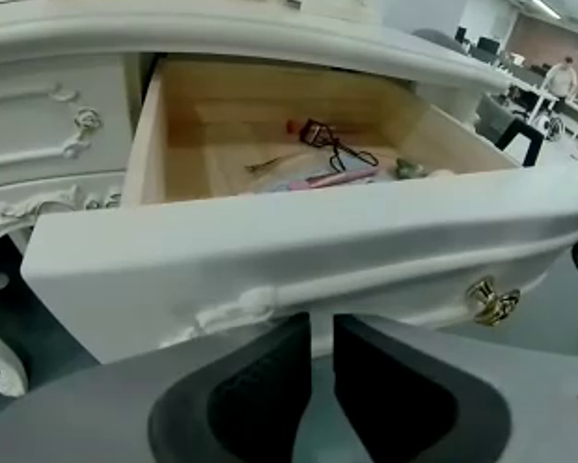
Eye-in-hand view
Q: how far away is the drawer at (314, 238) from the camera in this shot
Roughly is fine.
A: 10 centimeters or so.
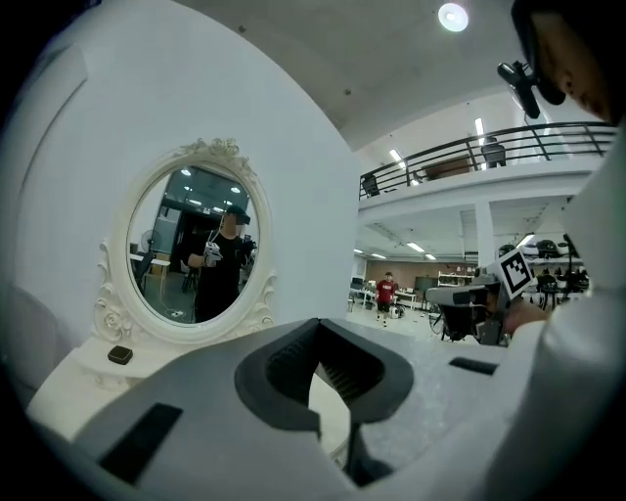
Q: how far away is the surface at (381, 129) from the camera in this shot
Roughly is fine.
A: 313 centimeters or so.
